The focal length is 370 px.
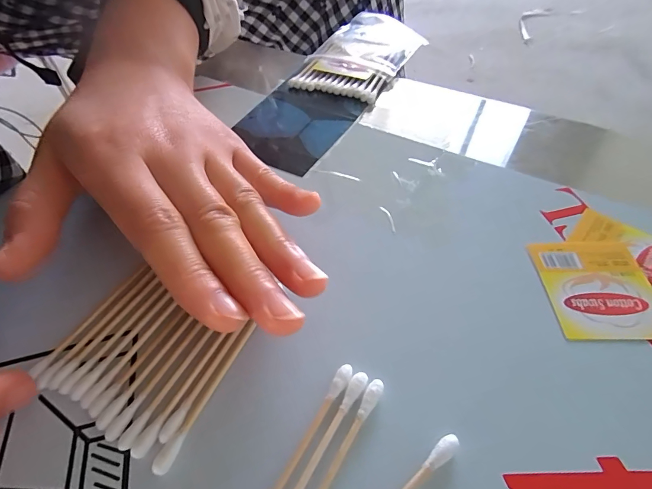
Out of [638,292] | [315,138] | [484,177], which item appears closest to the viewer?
[638,292]

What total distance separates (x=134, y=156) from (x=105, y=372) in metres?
0.080

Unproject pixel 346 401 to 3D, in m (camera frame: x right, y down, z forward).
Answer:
(0.006, 0.050, 0.120)

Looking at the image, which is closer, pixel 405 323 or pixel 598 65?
pixel 405 323

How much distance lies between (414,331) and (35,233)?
0.488ft

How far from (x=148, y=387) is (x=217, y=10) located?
215mm

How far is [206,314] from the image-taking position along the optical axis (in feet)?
0.371

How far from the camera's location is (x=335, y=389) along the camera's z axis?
0.122 m

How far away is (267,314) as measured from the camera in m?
0.112

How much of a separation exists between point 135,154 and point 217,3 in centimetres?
13.8

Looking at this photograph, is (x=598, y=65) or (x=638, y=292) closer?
(x=638, y=292)

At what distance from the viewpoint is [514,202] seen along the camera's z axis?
0.177 meters

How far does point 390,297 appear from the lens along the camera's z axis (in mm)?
161

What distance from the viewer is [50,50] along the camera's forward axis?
1.186 feet

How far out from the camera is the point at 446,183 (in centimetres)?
18.7

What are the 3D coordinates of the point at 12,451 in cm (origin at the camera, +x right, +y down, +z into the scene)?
(-10.2, 6.7, 11.6)

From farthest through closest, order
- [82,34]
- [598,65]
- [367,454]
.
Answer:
[598,65] → [82,34] → [367,454]

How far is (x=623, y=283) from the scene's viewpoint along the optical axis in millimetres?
150

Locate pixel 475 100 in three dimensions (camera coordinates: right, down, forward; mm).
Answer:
(95, -92, 241)

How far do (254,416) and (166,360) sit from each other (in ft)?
0.123

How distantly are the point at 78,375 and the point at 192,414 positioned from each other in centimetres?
4.5

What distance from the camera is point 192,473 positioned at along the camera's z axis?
11.2 cm

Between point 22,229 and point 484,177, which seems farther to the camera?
point 484,177
